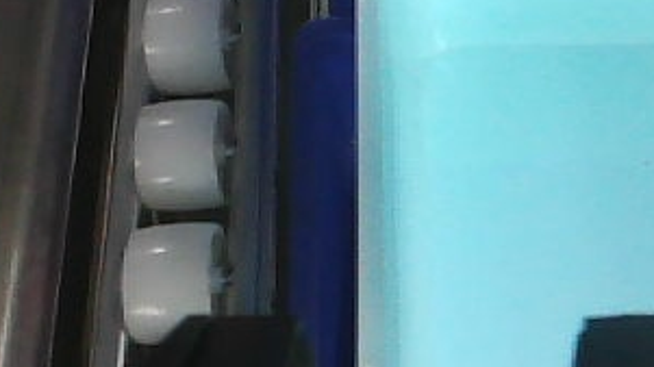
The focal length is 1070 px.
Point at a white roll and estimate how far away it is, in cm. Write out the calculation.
Position in the image: (172, 270)
Edge pixels: (122, 284), (224, 284)
Size in the image = 224 - 122 = 102 px
Real size ~ 2.9 cm
Depth = focal length * real size / size in the image = 1070 * 2.9 / 102 = 30.4 cm
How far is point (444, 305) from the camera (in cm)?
28.2
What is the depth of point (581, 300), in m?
0.282
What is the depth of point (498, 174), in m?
0.298
